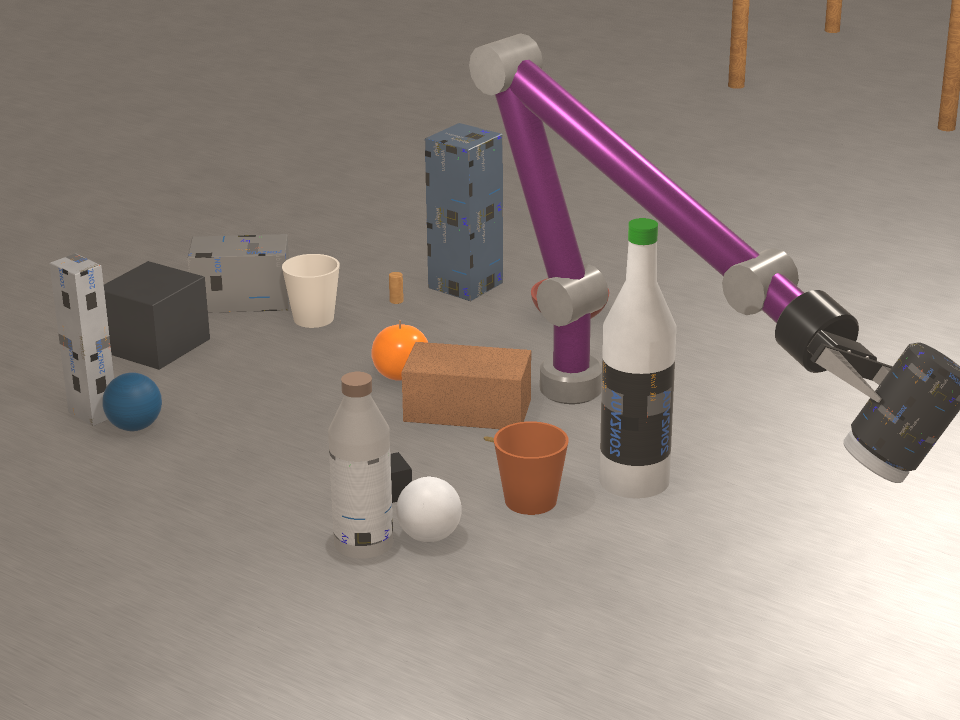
**Question:** What's your best estimate of how long the box at (82,335) is in feet?
**Answer:** Roughly 0.7 feet.

**Question:** Width of the ball at (132,401) please. (Unit: feet)
**Answer:** I'd put it at 0.2 feet.

**Question:** How much is the width of the box at (82,335) in feet?
**Answer:** roughly 0.2 feet

**Question:** Give me the width of the cup at (312,288), please. (Unit: feet)
**Answer:** Roughly 0.2 feet.

**Question:** Actual length of the cup at (312,288), please. (Unit: feet)
**Answer:** 0.3 feet end to end.

**Question:** camera to the cylinder at (396,287) distance pls
(Unit: feet)
**Answer:** I'd estimate 7.8 feet.

